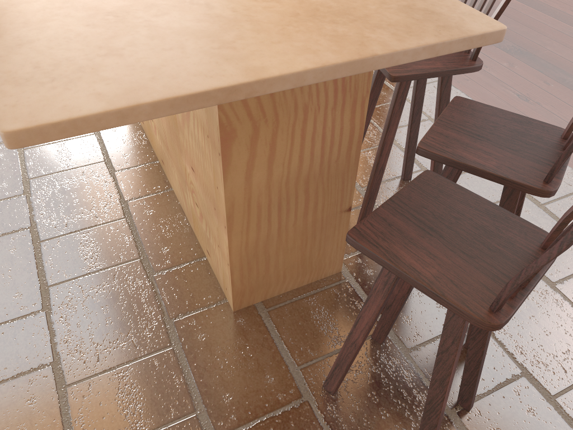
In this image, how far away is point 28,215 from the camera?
251 cm

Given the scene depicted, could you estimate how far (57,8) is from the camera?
49.9 inches

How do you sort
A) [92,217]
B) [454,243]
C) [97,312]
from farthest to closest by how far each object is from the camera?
[92,217] → [97,312] → [454,243]

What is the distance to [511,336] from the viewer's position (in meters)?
2.07

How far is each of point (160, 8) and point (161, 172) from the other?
5.18ft

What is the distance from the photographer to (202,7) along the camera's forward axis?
4.27 feet

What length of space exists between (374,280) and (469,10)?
4.14ft

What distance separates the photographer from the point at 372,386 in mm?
1888

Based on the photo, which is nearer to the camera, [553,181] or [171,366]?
[553,181]

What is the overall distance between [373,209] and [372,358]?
0.88m

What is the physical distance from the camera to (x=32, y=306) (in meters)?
2.11

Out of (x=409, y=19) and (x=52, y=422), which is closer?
(x=409, y=19)

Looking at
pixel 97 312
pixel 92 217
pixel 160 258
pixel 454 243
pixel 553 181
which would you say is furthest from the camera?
pixel 92 217

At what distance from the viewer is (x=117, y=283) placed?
2.21 m

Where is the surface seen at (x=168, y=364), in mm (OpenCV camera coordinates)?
(-458, 582, 1929)

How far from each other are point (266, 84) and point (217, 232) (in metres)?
0.98

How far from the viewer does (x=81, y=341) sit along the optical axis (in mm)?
1992

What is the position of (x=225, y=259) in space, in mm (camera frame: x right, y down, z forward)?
(-238, 175, 1949)

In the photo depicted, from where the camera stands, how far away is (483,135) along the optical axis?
5.31 ft

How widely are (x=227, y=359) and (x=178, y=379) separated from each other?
200mm

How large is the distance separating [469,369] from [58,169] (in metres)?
2.33

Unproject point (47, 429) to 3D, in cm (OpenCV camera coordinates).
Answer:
(-84, 75, 174)

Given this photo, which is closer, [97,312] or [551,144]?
[551,144]
